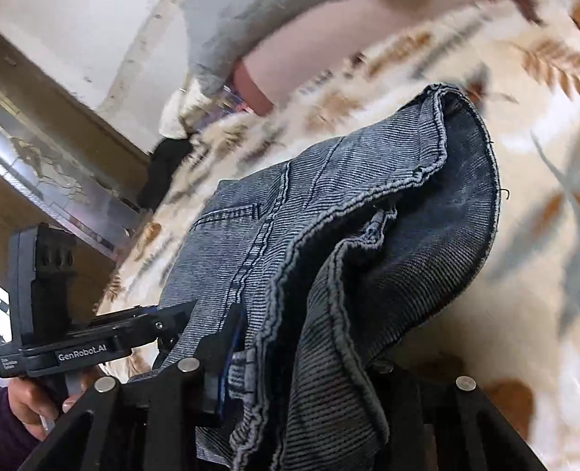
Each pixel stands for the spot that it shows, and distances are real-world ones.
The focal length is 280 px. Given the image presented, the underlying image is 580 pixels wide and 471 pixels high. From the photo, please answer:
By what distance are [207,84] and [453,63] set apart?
69.2 cm

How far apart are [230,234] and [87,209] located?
1337mm

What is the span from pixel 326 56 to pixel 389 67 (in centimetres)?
24.6

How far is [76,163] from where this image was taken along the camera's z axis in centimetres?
109.2

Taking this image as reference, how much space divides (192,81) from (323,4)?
534mm

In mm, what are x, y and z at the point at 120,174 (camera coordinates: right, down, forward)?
(-891, -322, 1278)

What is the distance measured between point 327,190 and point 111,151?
5.013 ft

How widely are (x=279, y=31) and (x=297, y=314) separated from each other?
72.2cm

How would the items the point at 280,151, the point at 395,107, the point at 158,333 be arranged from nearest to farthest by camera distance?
the point at 158,333 → the point at 395,107 → the point at 280,151

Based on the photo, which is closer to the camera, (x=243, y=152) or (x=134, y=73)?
(x=243, y=152)

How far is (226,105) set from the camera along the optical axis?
781 mm

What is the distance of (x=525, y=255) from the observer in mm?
121

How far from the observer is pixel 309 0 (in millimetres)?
474

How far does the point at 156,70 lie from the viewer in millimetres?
1005

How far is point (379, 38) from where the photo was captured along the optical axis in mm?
481

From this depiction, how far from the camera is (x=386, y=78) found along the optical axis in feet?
1.204

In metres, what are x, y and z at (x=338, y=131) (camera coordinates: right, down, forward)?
(0.068, -0.144, 0.368)

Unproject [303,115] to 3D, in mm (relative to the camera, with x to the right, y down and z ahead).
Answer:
(26, -226, 500)

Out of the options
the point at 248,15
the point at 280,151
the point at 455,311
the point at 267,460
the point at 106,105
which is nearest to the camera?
the point at 267,460

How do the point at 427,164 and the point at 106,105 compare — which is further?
the point at 106,105

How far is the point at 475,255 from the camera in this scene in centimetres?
8.8

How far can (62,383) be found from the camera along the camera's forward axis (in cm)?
13.1

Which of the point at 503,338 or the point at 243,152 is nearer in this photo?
the point at 503,338
